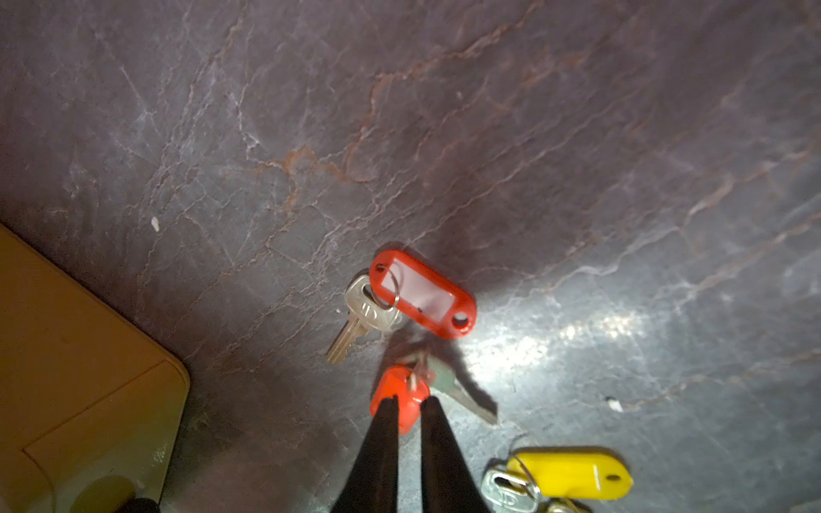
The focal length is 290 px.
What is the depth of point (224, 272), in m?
0.152
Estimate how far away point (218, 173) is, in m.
0.136
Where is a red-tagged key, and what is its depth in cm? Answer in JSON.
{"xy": [434, 302], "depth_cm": 12.1}
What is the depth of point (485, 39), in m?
0.094
